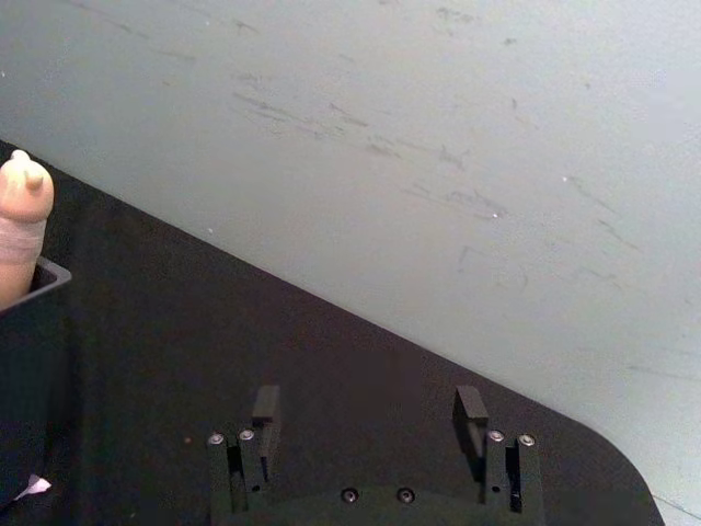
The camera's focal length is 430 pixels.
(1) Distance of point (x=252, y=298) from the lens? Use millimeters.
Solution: Roughly 409 mm
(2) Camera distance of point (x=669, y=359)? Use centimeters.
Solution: Roughly 38.7 cm
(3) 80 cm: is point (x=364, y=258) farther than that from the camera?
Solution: No
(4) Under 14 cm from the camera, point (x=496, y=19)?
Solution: No
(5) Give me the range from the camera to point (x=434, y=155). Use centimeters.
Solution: Roughly 38.2 cm
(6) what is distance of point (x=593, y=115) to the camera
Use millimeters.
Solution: Roughly 337 mm
